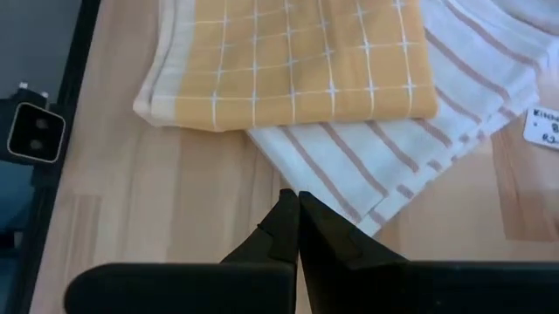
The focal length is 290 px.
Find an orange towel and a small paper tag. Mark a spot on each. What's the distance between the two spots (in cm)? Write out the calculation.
Orange towel: at (300, 60), depth ≈ 24.5 cm
Small paper tag: at (544, 128), depth ≈ 24.9 cm
Gap in the image plane ≈ 22.4 cm
Depth gap = 24.9 − 24.5 = 0.4 cm
Distance = √(gap in the image plane² + depth gap²) = √(22.4² + 0.4²) = 22.4 cm
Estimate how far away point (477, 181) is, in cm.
24.0
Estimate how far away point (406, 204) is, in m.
0.238
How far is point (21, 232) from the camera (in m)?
0.248
